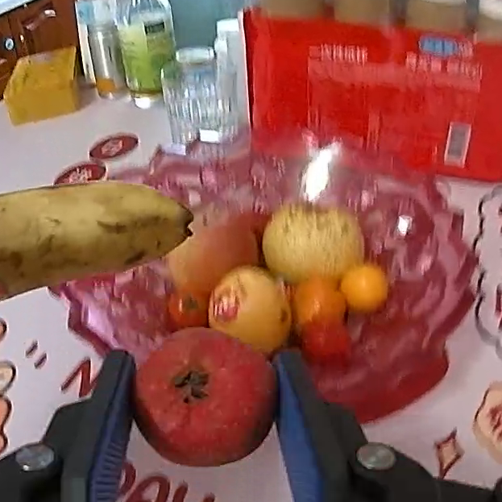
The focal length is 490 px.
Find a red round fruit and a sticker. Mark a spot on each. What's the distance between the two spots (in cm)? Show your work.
Red round fruit: at (205, 398), depth ≈ 10.4 cm
Sticker: at (224, 308), depth ≈ 29.7 cm
Gap in the image plane ≈ 1.5 cm
Depth gap = 29.7 - 10.4 = 19.3 cm
Distance = √(gap in the image plane² + depth gap²) = √(1.5² + 19.3²) = 19.4 cm
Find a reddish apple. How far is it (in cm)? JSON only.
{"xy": [213, 248], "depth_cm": 33.2}
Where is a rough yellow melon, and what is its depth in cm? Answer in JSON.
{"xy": [313, 239], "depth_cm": 32.5}
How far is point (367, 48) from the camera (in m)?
0.405
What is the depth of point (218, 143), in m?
0.424
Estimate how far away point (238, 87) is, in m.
0.518
